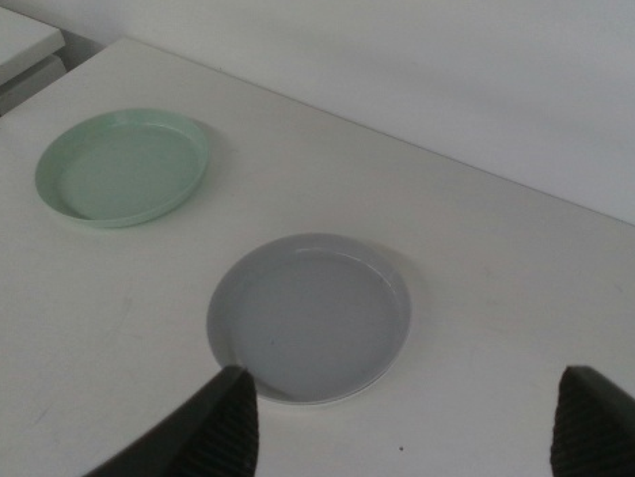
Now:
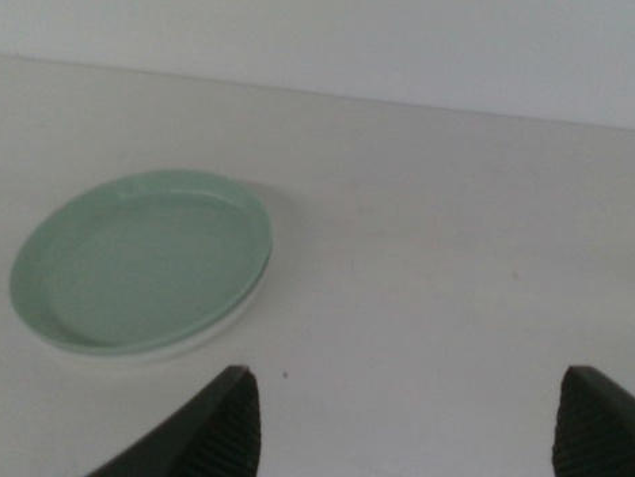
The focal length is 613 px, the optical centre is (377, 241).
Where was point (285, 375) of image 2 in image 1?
[402, 450]
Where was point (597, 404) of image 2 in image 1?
on the gripper
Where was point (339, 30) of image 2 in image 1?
[505, 124]
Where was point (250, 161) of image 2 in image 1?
[403, 231]
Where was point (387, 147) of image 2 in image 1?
[524, 243]
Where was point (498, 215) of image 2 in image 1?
[610, 340]
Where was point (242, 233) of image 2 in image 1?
[387, 306]
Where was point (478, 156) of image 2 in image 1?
[605, 273]
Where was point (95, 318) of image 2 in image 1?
[265, 358]
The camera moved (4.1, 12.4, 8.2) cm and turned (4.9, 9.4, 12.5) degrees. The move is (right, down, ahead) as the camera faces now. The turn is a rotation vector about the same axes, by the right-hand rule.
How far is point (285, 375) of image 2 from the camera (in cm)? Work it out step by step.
Same point in image 1: (402, 450)
Lens distortion: small
With the camera's turn undone = (402, 450) rotated by (-4.9, -9.4, -12.5) degrees = (353, 511)
Disparity in y = 511 − 375 = 136 px
Pixels from centre = 511 − 241 = 270 px
Depth = (focal length × move down − pixels from centre × move ahead) / disparity = (613 × 12.4 − 270 × 8.2) / 136 = (7601.2 − 2214) / 136 = 5387.2 / 136 = 39.6 cm
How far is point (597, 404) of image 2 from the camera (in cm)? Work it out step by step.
Same point in image 1: it moves with the camera, so can't triangulate
Estimated depth ≈ 9.9 cm
